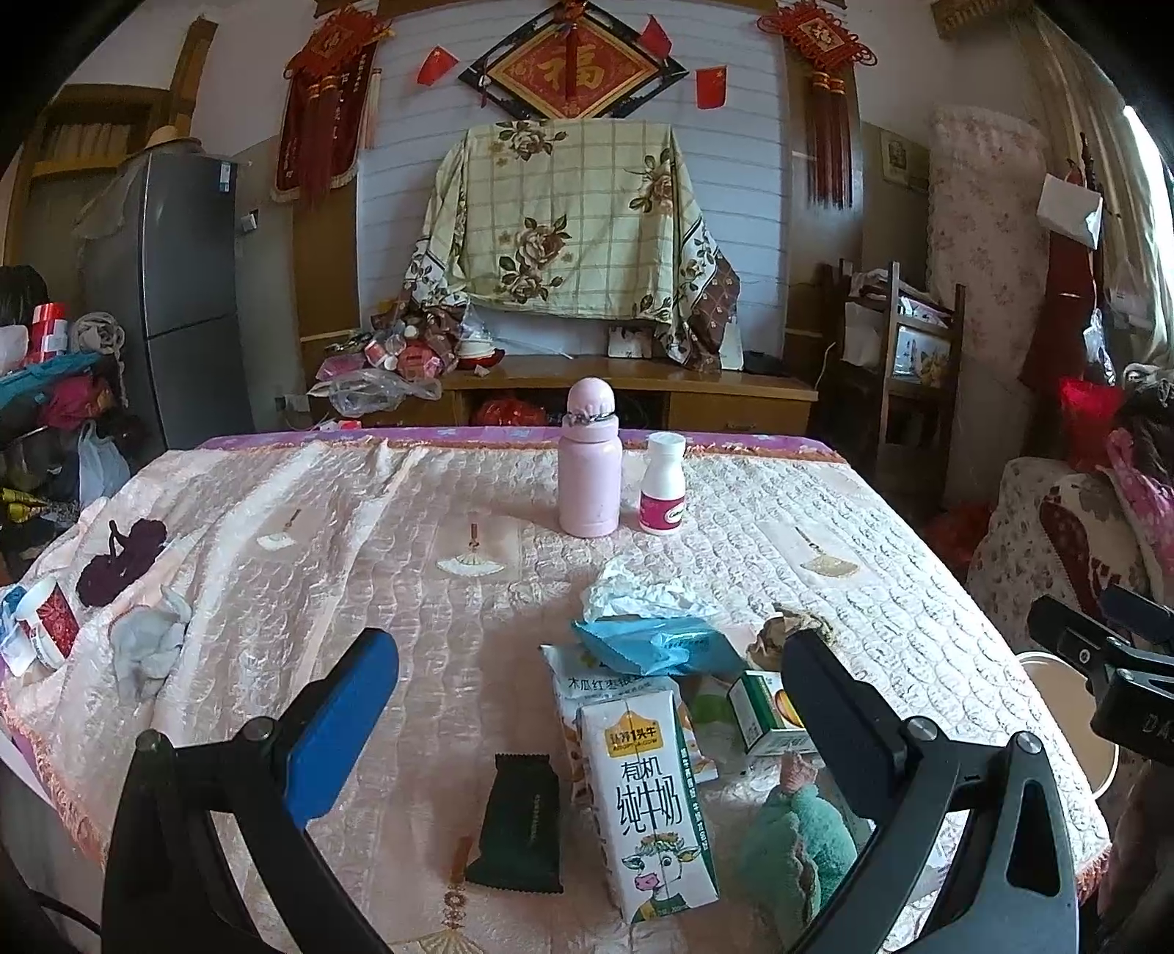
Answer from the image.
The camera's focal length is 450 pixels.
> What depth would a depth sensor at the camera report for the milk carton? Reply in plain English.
That's 0.175 m.
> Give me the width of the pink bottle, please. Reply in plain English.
Something like 0.068 m.
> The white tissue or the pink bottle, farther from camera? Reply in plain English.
I think the pink bottle.
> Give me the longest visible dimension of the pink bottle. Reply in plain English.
Around 0.172 m long.
